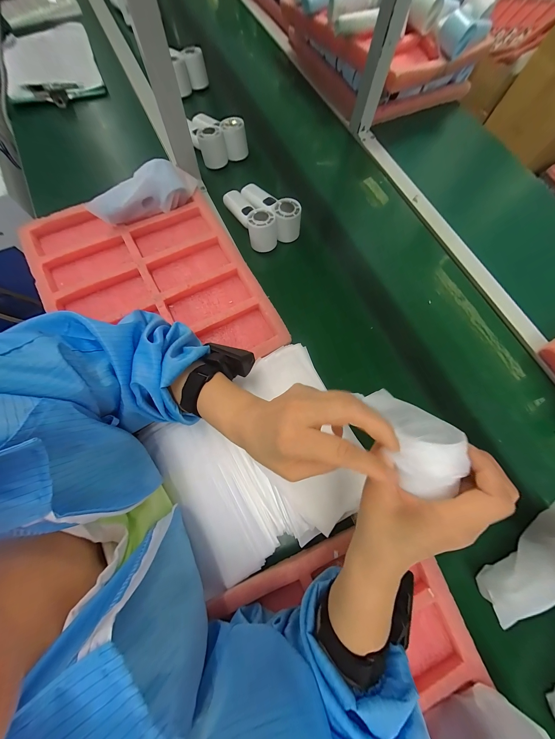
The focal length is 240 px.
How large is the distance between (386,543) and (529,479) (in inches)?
14.25

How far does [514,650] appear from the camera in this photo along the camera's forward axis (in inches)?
13.22

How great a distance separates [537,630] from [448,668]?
0.180 meters

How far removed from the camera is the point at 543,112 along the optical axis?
1273 millimetres

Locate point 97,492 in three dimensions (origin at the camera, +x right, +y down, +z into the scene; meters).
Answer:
(-0.166, 0.114, 0.220)

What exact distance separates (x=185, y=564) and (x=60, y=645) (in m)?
0.133

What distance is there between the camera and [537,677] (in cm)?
31.7

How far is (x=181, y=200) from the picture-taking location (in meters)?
0.449

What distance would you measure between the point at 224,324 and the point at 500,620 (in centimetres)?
54.2

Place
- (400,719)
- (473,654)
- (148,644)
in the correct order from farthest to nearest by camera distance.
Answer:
(473,654) > (400,719) > (148,644)

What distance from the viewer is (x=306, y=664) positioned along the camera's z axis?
0.696 ft

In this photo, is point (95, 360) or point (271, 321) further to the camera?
point (271, 321)

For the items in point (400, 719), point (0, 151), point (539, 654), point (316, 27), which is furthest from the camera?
point (316, 27)

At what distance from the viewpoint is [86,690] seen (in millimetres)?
128

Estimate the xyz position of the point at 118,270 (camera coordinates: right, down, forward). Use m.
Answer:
(-0.276, -0.172, 0.414)

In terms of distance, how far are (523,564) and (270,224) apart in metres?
0.633

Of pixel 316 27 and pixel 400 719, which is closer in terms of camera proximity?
pixel 400 719

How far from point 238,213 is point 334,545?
1.915ft

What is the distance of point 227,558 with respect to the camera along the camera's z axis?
0.323m

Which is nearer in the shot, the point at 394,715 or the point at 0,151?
the point at 394,715

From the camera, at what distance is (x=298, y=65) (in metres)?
0.732

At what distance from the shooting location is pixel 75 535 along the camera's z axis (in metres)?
0.198

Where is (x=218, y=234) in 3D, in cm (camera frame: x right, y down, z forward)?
(-11.1, -25.5, 44.7)
